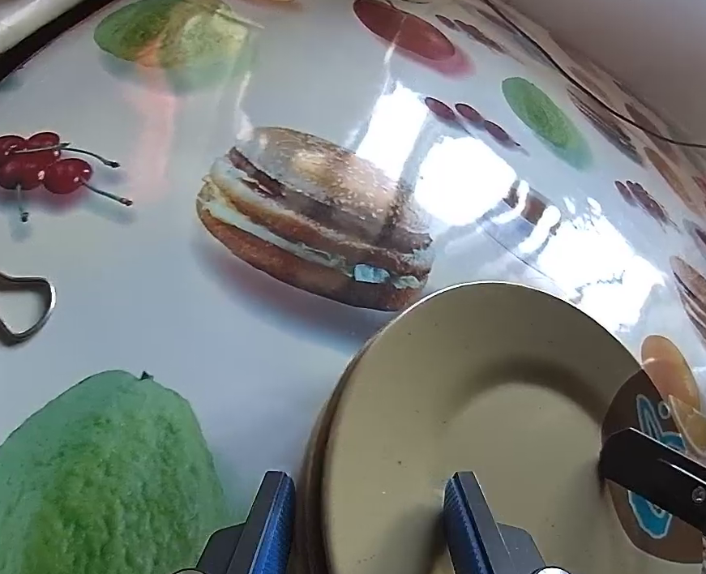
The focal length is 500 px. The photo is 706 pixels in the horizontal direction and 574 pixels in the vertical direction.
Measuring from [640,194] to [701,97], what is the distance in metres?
0.391

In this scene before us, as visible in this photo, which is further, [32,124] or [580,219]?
[580,219]

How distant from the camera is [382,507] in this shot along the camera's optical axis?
10.6 cm

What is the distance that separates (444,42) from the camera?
0.350 metres

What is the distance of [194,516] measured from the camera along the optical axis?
0.113 meters

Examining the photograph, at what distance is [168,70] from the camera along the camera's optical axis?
0.670 ft

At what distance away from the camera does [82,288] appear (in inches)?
5.32

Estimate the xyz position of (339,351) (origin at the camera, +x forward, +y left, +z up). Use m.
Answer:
(0.159, 0.004, -0.021)

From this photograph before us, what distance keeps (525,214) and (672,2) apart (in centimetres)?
53.0

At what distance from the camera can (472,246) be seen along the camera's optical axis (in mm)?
217

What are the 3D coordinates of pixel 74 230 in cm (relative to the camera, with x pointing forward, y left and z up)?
(14.4, 9.1, 2.1)

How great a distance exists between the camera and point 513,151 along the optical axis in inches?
11.36

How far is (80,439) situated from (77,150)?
0.109 metres

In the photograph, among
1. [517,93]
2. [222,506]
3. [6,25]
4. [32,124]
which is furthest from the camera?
[517,93]

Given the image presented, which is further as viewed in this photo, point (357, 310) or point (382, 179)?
point (382, 179)

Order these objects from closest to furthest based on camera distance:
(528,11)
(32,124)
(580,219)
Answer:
(32,124) → (580,219) → (528,11)

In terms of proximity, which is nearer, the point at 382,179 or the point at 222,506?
the point at 222,506

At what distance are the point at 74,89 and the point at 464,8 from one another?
15.87 inches

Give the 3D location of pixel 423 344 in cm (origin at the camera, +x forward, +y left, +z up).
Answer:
(13.3, -1.9, -1.6)

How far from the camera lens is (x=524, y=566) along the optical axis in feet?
0.246

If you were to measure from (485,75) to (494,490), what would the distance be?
311 mm

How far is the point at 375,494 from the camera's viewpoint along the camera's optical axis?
107 mm

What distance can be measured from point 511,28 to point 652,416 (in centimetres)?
46.5
